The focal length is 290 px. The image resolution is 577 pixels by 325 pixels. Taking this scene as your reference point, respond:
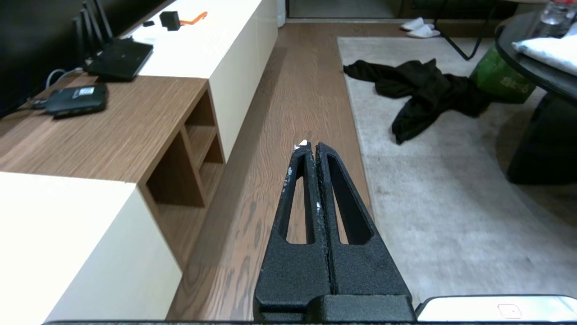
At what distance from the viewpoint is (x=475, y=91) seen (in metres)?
1.328

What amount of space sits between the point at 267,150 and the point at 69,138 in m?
0.689

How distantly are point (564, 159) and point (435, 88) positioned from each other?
0.550 metres

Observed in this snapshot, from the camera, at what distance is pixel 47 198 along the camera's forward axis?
1.408 feet

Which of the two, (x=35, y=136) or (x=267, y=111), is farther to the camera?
(x=267, y=111)

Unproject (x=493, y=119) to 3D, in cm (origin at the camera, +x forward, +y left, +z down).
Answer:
(124.2, -89.9, -20.8)

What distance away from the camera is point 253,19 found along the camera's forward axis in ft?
3.612

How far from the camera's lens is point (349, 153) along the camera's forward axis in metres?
1.116

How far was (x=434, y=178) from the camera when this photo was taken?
3.291 ft

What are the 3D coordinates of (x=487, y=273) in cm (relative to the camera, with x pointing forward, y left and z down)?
(75.1, -52.7, 26.9)

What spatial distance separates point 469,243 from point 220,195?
2.485ft

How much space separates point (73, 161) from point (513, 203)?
1153 mm

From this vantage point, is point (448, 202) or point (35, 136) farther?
point (448, 202)

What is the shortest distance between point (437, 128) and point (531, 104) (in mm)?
517

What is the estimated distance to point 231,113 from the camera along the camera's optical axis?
3.042 feet

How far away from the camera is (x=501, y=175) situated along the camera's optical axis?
100.2cm

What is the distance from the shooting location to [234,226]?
0.889 metres

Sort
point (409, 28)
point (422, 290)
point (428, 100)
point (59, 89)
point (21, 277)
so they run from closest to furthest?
point (21, 277) < point (59, 89) < point (422, 290) < point (428, 100) < point (409, 28)

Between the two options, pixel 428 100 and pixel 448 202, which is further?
pixel 428 100

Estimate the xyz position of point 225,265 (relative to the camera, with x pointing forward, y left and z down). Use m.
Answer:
(0.795, 0.154, 0.260)

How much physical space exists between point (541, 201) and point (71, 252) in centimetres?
120.3

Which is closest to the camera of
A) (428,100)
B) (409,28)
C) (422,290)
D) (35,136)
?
(35,136)

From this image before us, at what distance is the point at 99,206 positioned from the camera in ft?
1.367
